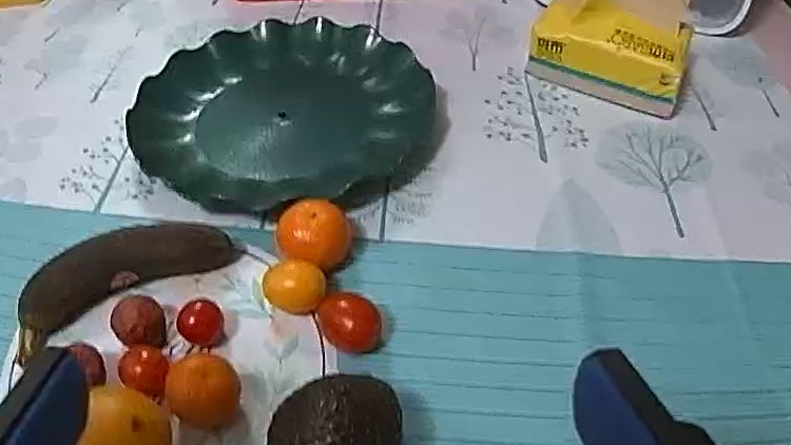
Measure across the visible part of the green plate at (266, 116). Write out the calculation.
Physical span ≈ 24.1 cm
Edge pixels: (130, 142), (433, 83)
Span in pixels = √((433 - 130)² + (142 - 83)²) = 309 px
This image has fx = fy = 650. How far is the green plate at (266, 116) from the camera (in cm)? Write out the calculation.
Distance from the camera = focal length × physical span / span in pixels = 650 × 24.1 / 309 = 50.7 cm
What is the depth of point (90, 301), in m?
0.38
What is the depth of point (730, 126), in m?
0.48
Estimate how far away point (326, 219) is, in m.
0.39
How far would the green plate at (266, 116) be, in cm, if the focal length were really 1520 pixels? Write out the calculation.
Distance from the camera = focal length × physical span / span in pixels = 1520 × 24.1 / 309 = 118.6 cm
